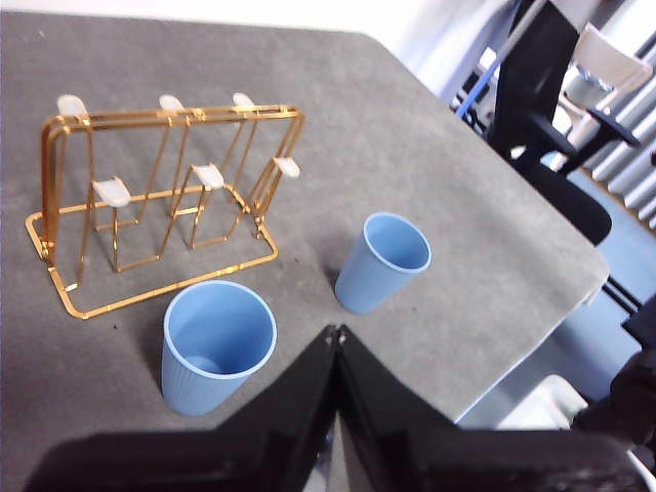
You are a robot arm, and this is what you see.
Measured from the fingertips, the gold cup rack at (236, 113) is 34 centimeters away.
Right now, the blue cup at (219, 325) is 29 centimeters from the gripper tips.
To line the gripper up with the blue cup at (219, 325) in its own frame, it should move 10 centimeters to the left and 13 centimeters down.
